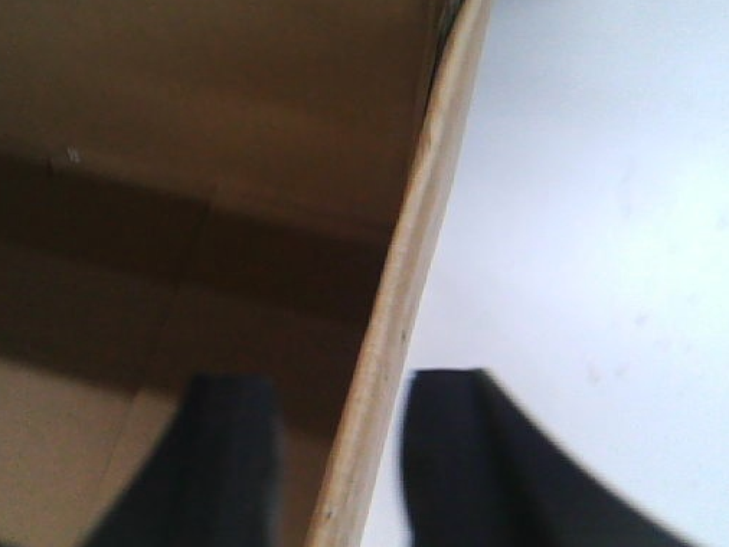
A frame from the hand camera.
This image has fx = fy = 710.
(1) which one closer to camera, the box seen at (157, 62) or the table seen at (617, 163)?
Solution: the box
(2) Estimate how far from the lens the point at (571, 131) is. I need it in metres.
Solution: 0.527 m
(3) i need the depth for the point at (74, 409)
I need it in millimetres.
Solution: 409 mm
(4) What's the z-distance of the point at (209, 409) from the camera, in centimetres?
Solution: 9.5 cm
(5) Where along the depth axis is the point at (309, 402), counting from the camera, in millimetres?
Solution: 412 mm
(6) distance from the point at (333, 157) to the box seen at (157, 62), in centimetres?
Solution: 10.5 cm
